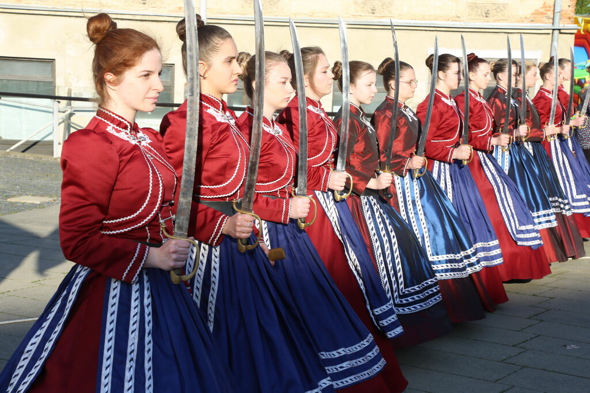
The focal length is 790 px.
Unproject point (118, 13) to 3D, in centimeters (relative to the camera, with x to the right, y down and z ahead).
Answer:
(-314, -327, 1408)

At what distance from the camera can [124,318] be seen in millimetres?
2158

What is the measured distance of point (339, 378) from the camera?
2.99 m

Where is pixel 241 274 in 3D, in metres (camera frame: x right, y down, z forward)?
(-0.18, 0.26, 2.62)

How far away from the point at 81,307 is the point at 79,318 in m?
0.03

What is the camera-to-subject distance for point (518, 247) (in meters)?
5.25

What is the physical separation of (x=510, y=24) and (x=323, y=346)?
1248 cm

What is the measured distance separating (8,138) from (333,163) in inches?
383

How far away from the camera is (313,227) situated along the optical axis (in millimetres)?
3518

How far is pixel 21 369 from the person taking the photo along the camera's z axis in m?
2.16

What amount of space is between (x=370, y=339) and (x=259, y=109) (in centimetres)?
117

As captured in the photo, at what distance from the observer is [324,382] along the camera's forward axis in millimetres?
2686

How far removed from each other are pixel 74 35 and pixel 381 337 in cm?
1202

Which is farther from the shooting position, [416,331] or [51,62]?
[51,62]

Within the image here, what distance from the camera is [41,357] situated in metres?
2.15

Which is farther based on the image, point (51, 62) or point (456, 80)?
point (51, 62)

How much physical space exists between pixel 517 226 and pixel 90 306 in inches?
145

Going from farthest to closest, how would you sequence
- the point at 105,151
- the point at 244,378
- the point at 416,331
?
the point at 416,331 > the point at 244,378 > the point at 105,151

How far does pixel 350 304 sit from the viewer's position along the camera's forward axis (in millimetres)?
3416

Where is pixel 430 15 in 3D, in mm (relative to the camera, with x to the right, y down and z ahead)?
(2465, -3297, 14320)

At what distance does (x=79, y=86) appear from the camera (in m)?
13.9

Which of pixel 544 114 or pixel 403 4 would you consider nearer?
pixel 544 114

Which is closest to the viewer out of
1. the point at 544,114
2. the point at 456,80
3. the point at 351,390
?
the point at 351,390
